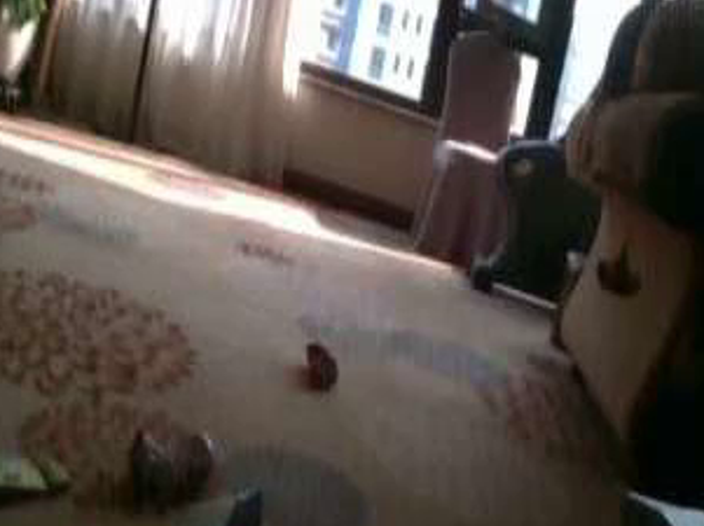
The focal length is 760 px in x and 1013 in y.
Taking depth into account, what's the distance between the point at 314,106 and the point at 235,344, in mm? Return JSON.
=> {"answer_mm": 2508}
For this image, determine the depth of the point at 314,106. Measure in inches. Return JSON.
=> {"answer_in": 161.6}
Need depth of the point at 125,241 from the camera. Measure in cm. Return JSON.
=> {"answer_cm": 222.0}
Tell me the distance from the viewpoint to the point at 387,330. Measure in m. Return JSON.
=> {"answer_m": 2.179}
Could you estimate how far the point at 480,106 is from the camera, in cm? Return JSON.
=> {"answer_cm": 398.2}
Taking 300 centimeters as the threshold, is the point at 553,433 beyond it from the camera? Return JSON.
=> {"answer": false}
